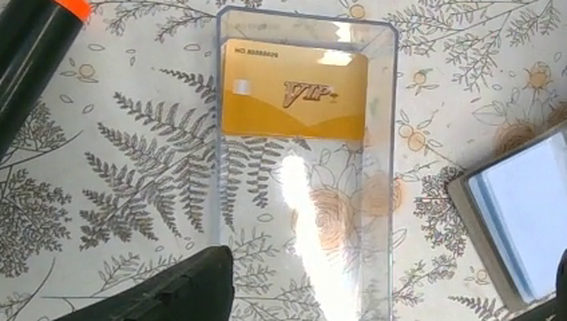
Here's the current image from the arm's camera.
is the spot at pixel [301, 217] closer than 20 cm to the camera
Nope
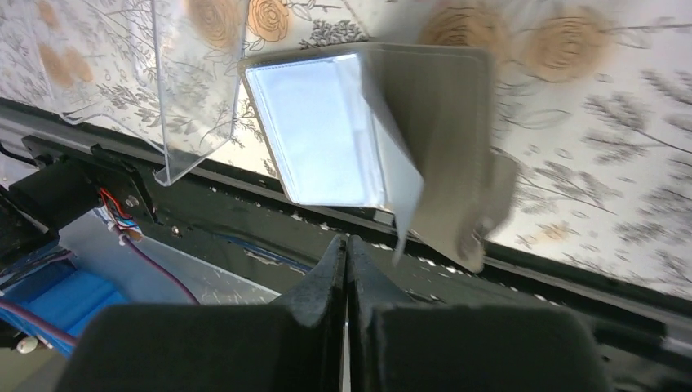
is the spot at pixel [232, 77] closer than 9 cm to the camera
Nope
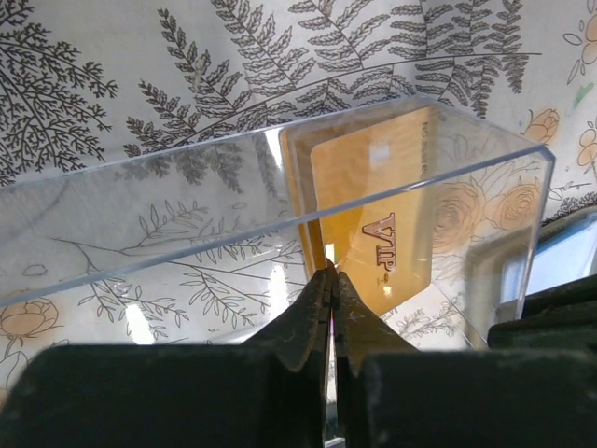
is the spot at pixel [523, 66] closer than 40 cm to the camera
Yep
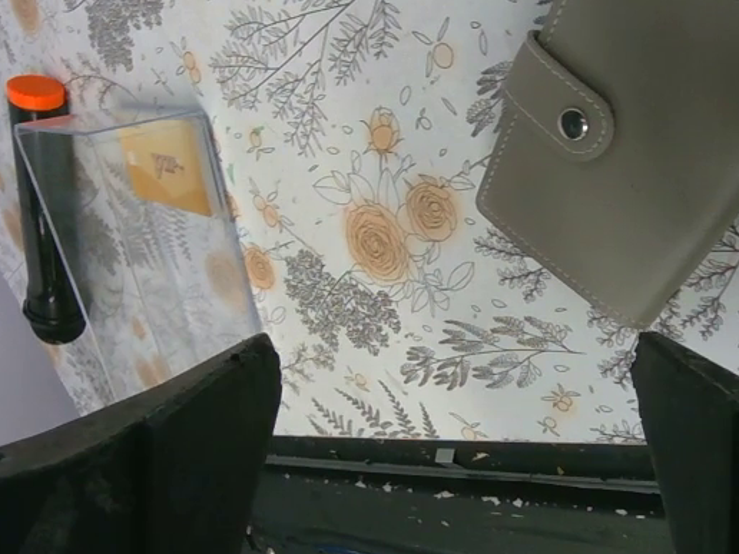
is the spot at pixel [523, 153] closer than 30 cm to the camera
Yep
